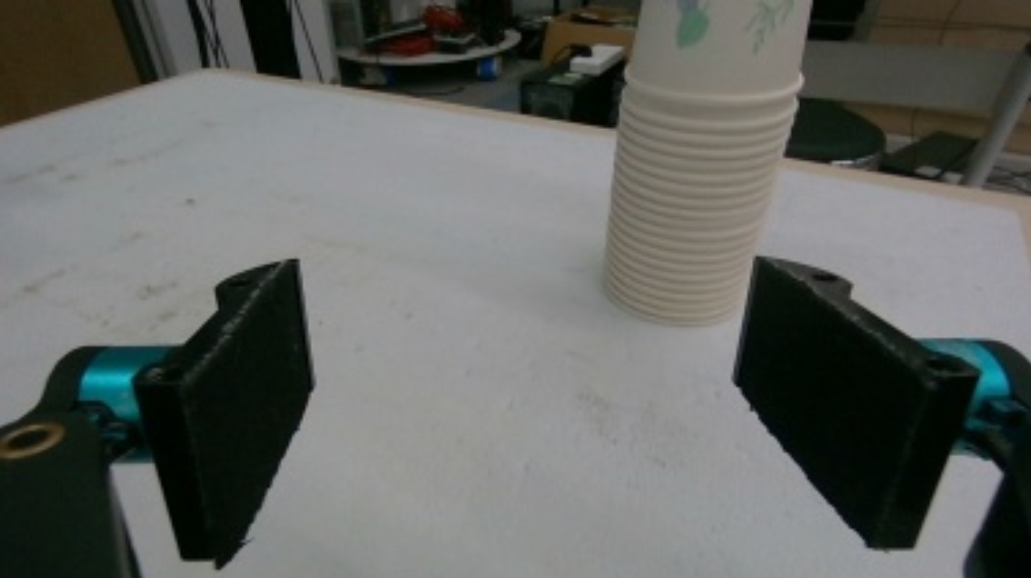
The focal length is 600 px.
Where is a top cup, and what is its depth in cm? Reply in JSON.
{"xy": [715, 47], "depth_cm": 21.5}
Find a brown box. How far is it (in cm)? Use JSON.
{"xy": [612, 28], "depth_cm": 250.7}
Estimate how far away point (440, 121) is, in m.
0.530
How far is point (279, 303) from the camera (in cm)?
9.8
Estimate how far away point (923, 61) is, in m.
1.521
